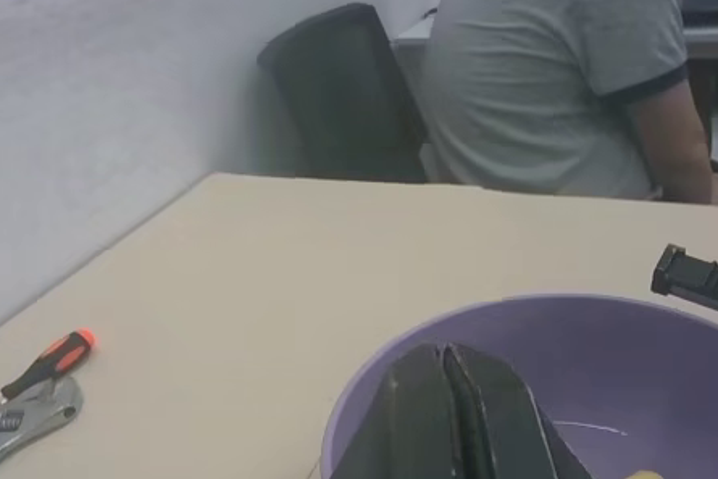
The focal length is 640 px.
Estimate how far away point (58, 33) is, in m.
0.595
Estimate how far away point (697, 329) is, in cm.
22.1
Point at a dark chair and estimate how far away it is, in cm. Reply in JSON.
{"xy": [342, 92], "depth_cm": 92.1}
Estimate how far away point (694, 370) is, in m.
0.218
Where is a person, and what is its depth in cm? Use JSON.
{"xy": [560, 60], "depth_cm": 83.1}
